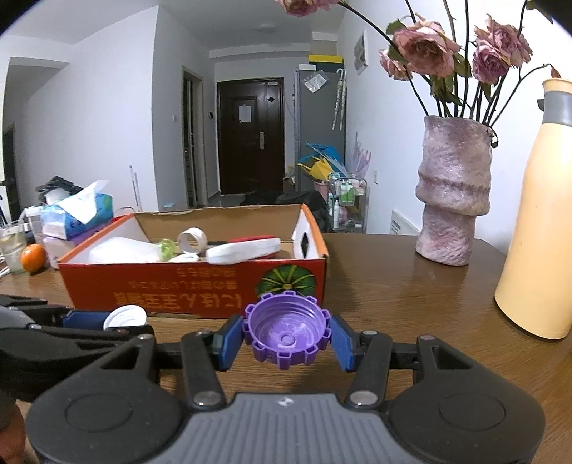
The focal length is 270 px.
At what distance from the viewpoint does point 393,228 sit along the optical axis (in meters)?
1.343

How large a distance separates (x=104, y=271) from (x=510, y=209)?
2.613 ft

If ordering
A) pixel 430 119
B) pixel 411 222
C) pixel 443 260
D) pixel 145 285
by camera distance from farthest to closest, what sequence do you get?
pixel 411 222 > pixel 443 260 > pixel 430 119 > pixel 145 285

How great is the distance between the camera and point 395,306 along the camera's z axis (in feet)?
0.978

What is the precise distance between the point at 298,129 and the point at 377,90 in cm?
135.0

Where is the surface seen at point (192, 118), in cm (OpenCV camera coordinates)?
(-142.5, -211.4, 345.5)

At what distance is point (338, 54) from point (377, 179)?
230.9 centimetres

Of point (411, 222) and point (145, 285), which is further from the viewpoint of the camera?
point (411, 222)

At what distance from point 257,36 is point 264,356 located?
451.1cm

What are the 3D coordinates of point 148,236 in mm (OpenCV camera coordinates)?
(-268, -42, 468)

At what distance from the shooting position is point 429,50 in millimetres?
181

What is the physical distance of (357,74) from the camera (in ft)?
6.193

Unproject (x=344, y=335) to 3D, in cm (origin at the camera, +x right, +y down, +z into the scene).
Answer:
(2.5, 3.4, 11.2)

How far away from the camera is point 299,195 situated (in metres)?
1.492

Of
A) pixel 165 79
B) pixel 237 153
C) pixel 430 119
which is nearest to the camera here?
pixel 430 119

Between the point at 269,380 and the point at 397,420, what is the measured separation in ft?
0.576

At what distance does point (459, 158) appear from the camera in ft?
1.032

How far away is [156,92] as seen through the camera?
2.156m

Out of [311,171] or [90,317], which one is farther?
[311,171]

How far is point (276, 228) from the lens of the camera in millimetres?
472

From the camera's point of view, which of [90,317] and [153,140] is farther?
[153,140]

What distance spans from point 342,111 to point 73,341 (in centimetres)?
305.2

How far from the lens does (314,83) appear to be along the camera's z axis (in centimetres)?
243.6
